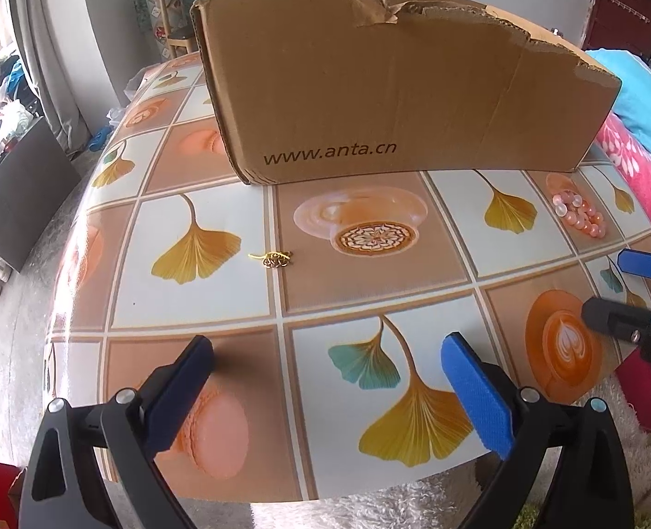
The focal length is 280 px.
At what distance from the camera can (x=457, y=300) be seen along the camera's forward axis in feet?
0.41

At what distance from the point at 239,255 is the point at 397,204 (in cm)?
9.2

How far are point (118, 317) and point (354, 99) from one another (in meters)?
0.17

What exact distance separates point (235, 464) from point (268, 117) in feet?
0.51

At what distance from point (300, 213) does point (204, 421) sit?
11.6 cm

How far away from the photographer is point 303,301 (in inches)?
5.00

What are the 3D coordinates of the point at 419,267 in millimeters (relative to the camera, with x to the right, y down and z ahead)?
(47, 1, 135)

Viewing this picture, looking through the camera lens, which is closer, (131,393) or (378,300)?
(131,393)

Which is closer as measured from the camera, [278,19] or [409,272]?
[278,19]

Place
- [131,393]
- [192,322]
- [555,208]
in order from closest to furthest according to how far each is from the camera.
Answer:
[131,393] < [192,322] < [555,208]

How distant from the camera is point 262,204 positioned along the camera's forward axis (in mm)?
158

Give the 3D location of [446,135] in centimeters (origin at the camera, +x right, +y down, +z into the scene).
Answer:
(7.3, -7.7, 14.7)

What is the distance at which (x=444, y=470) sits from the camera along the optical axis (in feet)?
0.28

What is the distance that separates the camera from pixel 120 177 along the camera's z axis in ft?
0.59

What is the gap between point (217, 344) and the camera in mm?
116

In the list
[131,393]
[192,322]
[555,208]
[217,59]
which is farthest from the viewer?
[555,208]

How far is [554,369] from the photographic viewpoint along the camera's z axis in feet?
0.33

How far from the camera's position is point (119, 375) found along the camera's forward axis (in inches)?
4.12

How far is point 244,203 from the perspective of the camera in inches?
6.26

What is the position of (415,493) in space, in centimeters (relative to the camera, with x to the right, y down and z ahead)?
(3.6, 9.2, 8.2)

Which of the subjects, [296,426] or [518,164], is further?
[518,164]

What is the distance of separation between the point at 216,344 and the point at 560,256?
206 millimetres

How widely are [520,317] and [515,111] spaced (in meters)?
0.12
